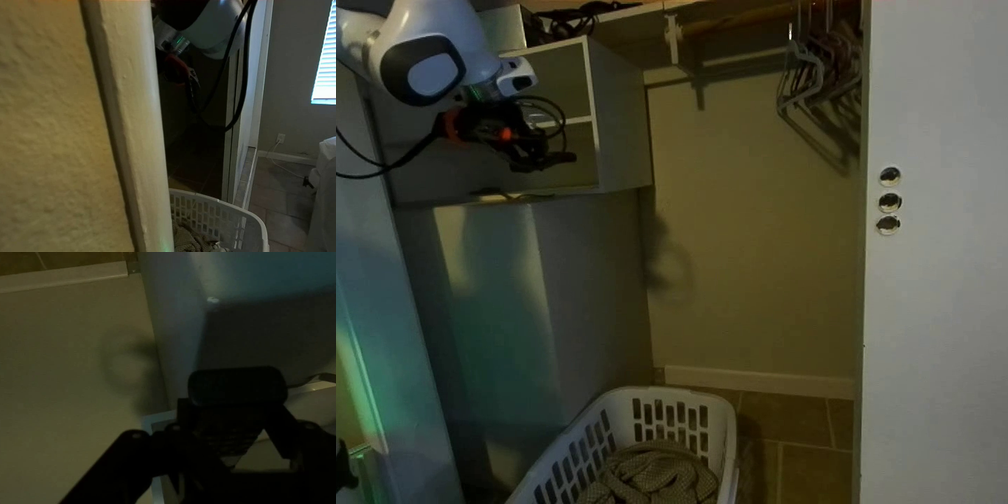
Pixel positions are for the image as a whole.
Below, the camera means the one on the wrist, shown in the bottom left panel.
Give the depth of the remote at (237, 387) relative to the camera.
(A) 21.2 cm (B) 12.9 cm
(B)

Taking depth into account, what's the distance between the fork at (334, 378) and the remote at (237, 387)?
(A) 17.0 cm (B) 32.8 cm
(B)

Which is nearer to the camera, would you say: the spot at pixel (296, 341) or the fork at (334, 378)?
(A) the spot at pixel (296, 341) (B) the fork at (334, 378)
(A)

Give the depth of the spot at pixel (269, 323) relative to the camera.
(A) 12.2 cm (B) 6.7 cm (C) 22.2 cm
(C)

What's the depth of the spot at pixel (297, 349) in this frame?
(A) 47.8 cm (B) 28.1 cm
(B)

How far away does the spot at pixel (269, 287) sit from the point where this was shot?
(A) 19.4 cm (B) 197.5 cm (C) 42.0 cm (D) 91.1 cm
(A)

